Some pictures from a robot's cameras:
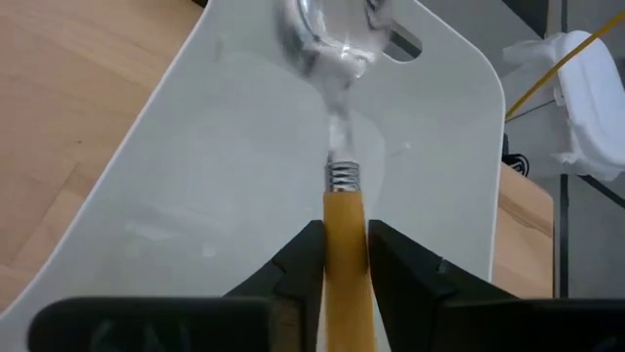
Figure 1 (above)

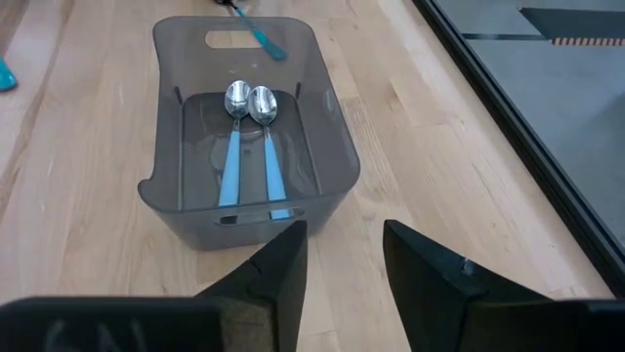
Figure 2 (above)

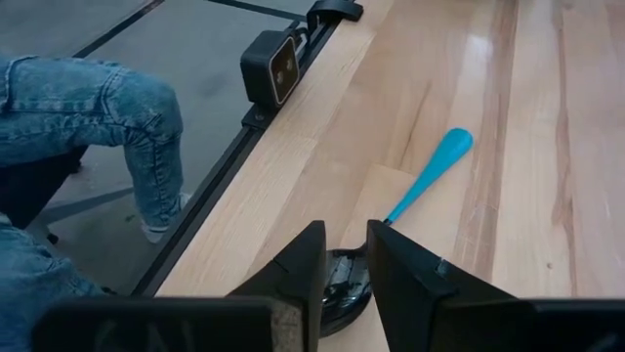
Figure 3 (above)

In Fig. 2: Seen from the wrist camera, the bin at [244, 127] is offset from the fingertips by eight centimetres left.
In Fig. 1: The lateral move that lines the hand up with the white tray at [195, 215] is seven centimetres left.
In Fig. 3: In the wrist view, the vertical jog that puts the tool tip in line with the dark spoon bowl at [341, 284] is six centimetres down.
